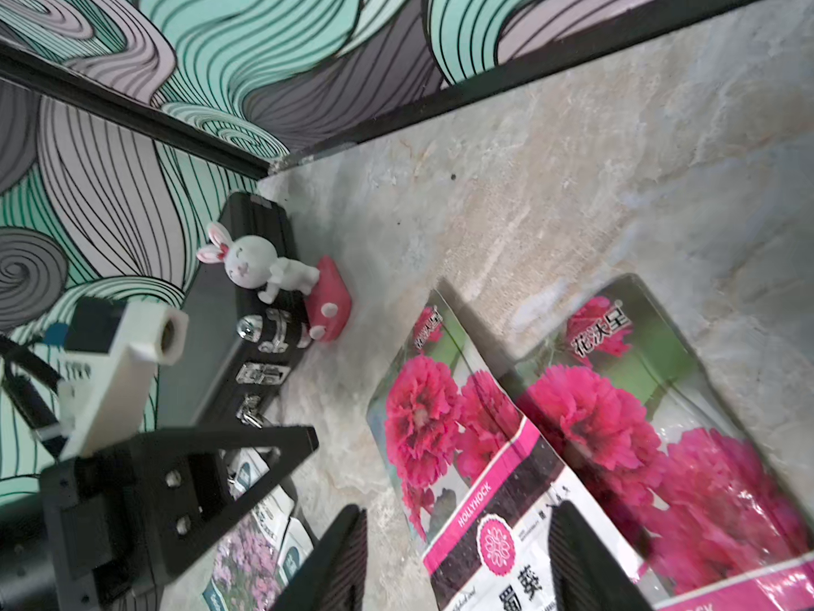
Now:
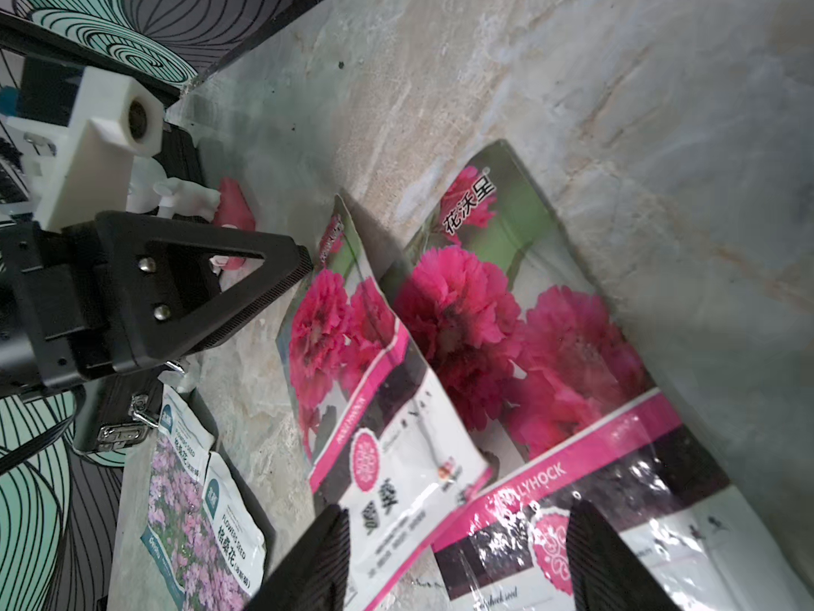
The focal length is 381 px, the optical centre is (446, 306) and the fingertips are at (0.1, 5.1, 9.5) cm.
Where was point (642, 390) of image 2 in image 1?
[808, 548]
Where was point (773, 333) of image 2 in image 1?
out of view
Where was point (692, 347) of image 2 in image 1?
out of view
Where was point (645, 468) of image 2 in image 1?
out of view
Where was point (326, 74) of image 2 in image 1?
[436, 182]
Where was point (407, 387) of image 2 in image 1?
[539, 482]
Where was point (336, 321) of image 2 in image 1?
[445, 408]
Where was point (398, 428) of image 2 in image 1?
[536, 519]
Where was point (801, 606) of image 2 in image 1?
out of view
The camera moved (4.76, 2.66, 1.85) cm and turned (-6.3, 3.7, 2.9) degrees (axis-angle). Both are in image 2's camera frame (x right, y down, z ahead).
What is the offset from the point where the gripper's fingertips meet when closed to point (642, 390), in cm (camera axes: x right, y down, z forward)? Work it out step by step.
Same point in image 1: (808, 548)
Lens distortion: small
With the camera's turn undone = (808, 548) rotated by (6.3, -3.7, -2.9) degrees = (755, 466)
Shift in x = 755 - 642 = 113 px
Pixels from centre = 755 - 446 = 309 px
Depth = (focal length × move right - pixels from centre × move ahead) / shift = (381 × 4.76 - 309 × 1.85) / 113 = (1813.56 - 571.65) / 113 = 1241.91 / 113 = 11.0 cm
Right of the camera = (x - centre x) × depth / focal length = (642 - 446) × 11.0 / 381 = 5.7 cm
Down from the camera = (y - centre y) × depth / focal length = (390 - 306) × 11.0 / 381 = 2.4 cm
From the fingertips = (right, down, depth) - fingertips = (5.7, 2.4, 11.0) - (0.1, 5.1, 9.5) = (5.6, -2.7, 1.5) cm
Would the fingertips close on that exact spot? no
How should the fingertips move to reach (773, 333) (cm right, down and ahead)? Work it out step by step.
Same point in image 1: out of view, so can't triangulate
Depth ≈ 9.5 cm
Right of the camera = (x - centre x) × depth / focal length = (773 - 446) × 9.5 / 381 = 8.2 cm
Down from the camera = (y - centre y) × depth / focal length = (333 - 306) × 9.5 / 381 = 0.7 cm
From the fingertips = (right, down, depth) - fingertips = (8.2, 0.7, 9.5) - (0.1, 5.1, 9.5) = (8.1, -4.4, 0.0) cm
Would the fingertips close on that exact spot? no
